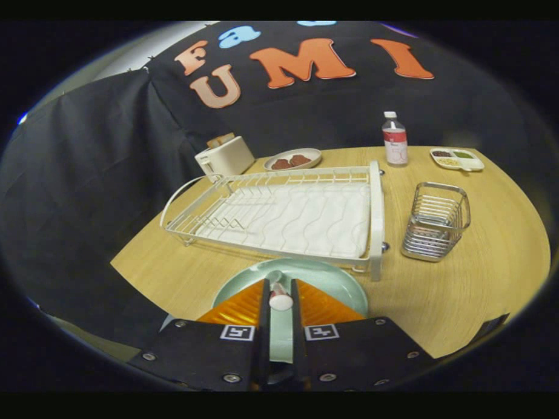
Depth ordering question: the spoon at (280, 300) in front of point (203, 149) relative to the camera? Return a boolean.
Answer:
true
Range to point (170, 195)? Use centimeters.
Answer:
99 centimeters
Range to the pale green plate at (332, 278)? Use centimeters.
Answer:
25 centimeters
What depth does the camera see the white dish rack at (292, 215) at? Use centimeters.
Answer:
41 centimeters
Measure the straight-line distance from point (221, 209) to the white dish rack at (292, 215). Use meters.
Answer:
0.21 meters
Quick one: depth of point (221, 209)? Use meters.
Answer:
0.52 meters
